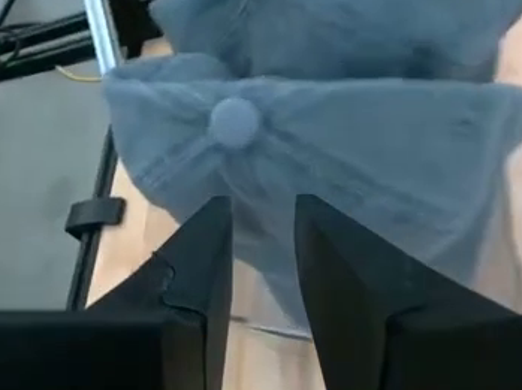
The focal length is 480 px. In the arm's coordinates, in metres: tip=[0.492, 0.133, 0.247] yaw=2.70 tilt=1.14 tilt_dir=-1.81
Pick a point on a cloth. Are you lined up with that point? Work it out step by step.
Cloth: pixel (371, 14)
Spot straight below the gripper: below the picture
Gap right in the picture ≈ 0.042 m
Gap up in the picture ≈ 0.114 m
Picture right, in the arm's axes = (cos(yaw), sin(yaw)) = (cos(2.70), sin(2.70)) = (-0.904, 0.427)
Picture up, in the arm's axes = (-sin(yaw), cos(yaw)) = (-0.427, -0.904)
Move = gap right × picture right + gap up × picture up = 0.042 × (-0.904, 0.427) + 0.114 × (-0.427, -0.904) = (-0.087, -0.085) m
New position = tip + move = (0.492, 0.133) + (-0.087, -0.085) = (0.405, 0.048) m
Distance to move = √((-0.087)² + (-0.085)²) = 0.122 m
Lined up (within 0.02 m)? 0.122 ≥ 0.02, so no
